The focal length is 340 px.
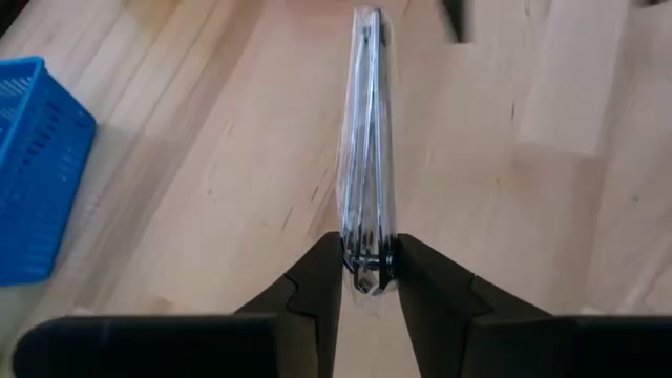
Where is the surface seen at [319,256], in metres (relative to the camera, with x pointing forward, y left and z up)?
(0.087, 0.005, -0.017)

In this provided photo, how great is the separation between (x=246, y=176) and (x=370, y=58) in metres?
0.144

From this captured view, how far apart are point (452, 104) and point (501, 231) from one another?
8.4 centimetres

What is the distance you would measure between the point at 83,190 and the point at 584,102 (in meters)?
0.340

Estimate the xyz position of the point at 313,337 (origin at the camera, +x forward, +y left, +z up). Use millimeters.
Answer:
(60, 5, -26)

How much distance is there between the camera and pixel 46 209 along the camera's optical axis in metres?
0.224

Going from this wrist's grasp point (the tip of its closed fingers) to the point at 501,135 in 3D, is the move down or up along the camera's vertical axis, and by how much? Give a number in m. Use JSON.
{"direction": "up", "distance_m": 0.052}

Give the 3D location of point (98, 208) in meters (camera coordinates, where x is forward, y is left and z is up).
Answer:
(0.240, 0.172, -0.012)

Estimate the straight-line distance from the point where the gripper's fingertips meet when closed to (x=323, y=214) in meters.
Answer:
0.098

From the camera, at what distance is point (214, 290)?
20.3 centimetres

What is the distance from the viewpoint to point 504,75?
21.2 centimetres

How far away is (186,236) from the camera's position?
219 millimetres

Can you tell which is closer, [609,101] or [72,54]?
[609,101]

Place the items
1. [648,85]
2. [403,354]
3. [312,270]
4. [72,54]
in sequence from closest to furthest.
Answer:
[312,270] → [403,354] → [648,85] → [72,54]

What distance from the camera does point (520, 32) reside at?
22.0cm

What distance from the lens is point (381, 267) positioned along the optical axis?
0.327 feet

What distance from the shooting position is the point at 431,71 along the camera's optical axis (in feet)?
0.732

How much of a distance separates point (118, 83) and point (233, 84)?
0.108 metres

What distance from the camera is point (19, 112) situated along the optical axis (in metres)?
0.205

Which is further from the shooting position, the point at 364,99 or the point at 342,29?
the point at 342,29

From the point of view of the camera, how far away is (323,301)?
69 millimetres

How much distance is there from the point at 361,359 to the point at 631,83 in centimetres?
21.8

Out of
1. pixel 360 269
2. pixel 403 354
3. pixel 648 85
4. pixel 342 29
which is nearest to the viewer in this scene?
pixel 360 269

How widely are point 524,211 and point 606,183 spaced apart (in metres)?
0.045

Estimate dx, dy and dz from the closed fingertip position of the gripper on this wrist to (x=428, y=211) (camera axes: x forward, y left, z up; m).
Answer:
(0.084, -0.041, 0.008)

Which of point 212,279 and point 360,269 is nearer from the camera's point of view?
point 360,269

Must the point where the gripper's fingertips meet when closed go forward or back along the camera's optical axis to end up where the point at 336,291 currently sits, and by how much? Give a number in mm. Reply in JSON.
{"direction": "back", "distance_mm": 23}
